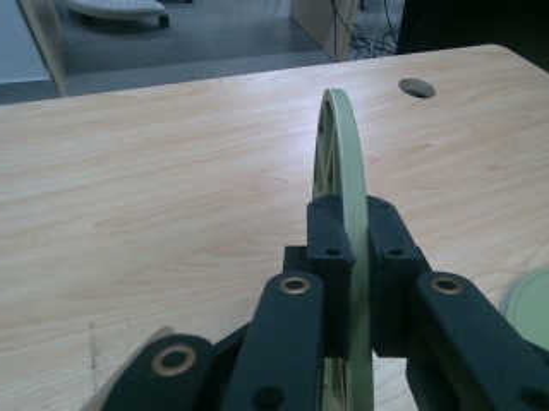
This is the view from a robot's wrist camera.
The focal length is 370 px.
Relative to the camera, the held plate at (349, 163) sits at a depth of 10 cm.
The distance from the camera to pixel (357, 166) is 10 cm.
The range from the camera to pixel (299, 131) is 39 cm.
